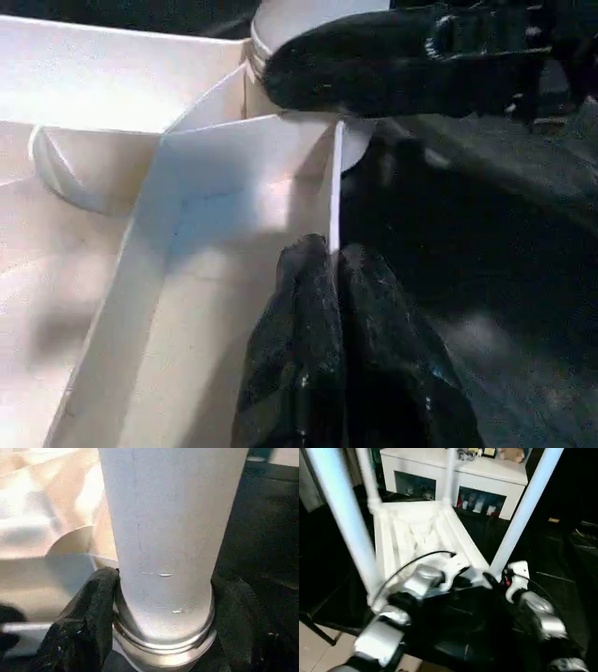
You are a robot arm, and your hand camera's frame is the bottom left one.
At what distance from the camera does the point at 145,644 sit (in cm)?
8.9

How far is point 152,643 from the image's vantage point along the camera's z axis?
8.8 cm

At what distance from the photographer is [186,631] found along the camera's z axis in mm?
86

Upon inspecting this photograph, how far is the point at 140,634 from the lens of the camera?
0.088m

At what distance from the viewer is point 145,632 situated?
0.086 m

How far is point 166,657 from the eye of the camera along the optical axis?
0.287ft

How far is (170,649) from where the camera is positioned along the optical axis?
0.087 metres
